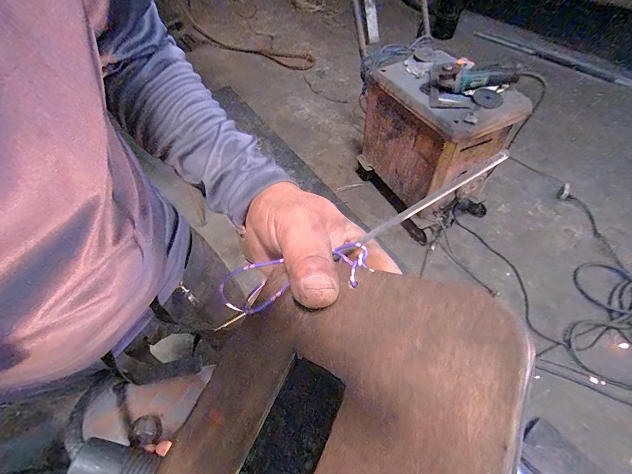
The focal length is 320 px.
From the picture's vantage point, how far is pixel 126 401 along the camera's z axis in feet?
1.41

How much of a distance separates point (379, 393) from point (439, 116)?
4.016ft

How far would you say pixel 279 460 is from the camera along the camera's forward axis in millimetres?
151

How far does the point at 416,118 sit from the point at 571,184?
110.6 cm

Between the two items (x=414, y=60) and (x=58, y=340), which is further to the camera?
(x=414, y=60)

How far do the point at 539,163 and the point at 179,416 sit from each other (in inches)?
87.59

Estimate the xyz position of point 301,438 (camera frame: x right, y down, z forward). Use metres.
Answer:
(-0.007, 0.095, 0.150)

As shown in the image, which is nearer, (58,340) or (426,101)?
(58,340)

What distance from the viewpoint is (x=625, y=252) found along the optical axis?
1.45 meters

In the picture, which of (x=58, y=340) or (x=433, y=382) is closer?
(x=433, y=382)

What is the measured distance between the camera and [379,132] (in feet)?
5.03

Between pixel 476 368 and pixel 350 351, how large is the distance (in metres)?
0.06

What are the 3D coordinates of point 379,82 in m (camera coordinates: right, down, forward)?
(0.276, -0.675, 1.397)

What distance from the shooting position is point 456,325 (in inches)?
5.30

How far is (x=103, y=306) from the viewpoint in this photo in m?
0.28

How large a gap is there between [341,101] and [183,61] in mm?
2248

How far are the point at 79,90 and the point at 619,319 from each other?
177.5cm

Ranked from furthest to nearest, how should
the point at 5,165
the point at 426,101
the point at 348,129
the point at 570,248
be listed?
the point at 348,129
the point at 570,248
the point at 426,101
the point at 5,165

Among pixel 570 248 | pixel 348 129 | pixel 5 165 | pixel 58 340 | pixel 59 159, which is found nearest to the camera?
pixel 5 165

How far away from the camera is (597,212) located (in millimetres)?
1587

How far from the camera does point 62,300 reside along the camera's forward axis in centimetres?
23.6

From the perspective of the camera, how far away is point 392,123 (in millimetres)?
1403

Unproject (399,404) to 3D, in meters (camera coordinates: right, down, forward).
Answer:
(0.034, 0.068, 0.130)
